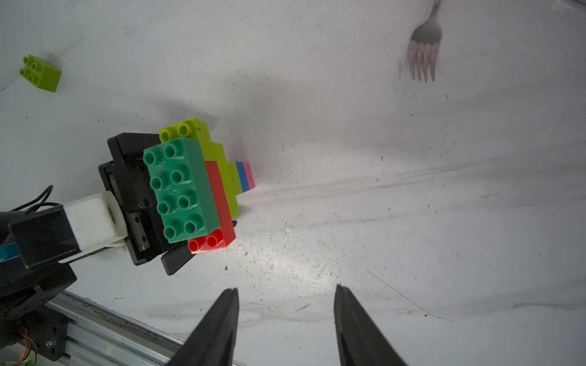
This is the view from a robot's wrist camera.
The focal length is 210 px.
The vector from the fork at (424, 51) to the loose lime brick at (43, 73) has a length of 48 cm.
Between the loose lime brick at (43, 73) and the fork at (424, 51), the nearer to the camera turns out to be the fork.
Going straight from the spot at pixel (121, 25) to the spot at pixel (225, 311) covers 37 cm.
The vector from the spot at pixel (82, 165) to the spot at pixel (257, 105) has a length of 28 cm.
